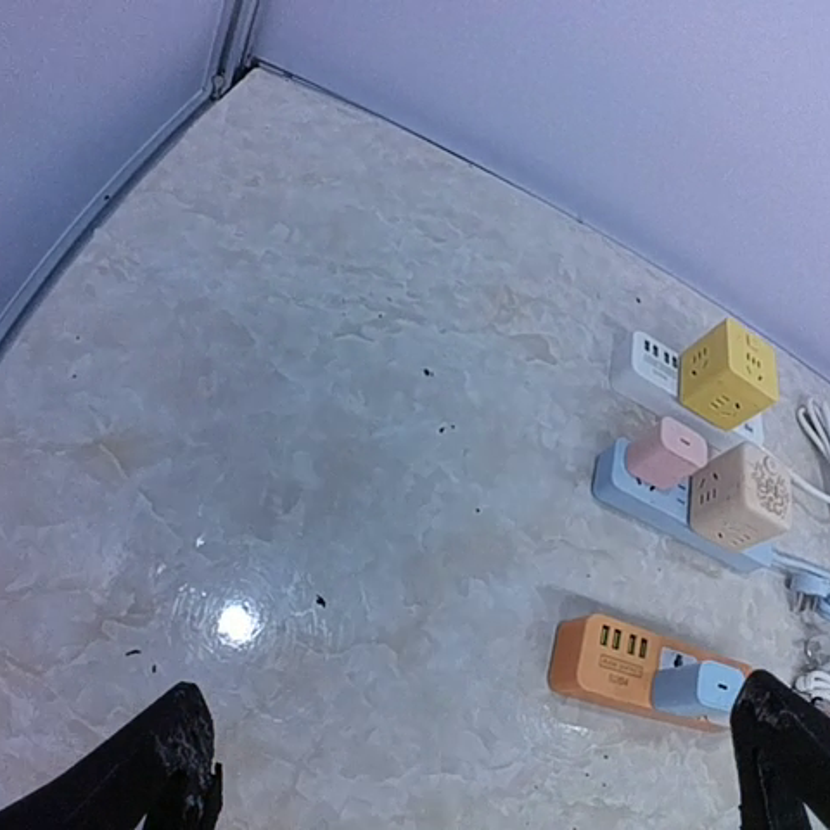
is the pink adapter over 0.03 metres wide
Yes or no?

yes

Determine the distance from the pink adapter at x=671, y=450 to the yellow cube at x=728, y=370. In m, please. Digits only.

0.094

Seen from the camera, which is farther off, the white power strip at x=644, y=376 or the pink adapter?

white power strip

